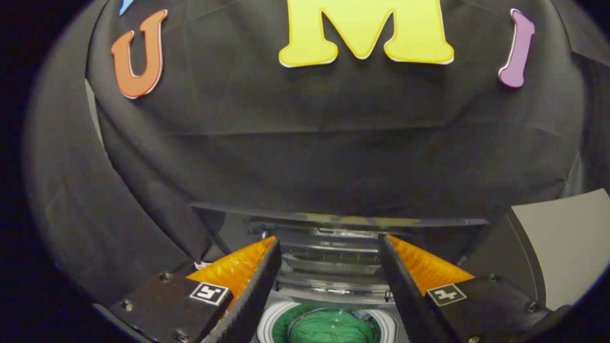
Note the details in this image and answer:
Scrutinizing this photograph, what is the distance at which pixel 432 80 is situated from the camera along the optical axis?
0.338 meters

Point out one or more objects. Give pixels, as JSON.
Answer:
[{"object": "pale panel", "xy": [570, 241]}, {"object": "washing machine", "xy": [330, 313]}]

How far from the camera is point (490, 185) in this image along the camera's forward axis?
0.484 m

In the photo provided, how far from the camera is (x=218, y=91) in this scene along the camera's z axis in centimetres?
42.8

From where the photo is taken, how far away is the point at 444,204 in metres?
0.565

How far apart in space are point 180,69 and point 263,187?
45.3 centimetres

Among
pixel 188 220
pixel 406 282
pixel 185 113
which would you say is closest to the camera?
pixel 406 282

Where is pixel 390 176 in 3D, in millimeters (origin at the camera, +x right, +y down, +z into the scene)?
(226, 17, 525)

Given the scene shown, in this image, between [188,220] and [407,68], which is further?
[188,220]

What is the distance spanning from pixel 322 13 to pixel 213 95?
32.2 cm

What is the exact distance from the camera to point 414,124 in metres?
0.417

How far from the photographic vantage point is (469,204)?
0.548 m

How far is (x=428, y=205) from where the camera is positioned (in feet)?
1.898

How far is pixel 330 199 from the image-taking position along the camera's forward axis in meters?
0.613

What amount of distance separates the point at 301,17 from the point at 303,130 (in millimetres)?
288

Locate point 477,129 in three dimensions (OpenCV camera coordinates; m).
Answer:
(0.435, -0.117, 0.388)

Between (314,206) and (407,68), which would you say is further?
(314,206)

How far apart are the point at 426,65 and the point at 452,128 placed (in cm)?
19.1
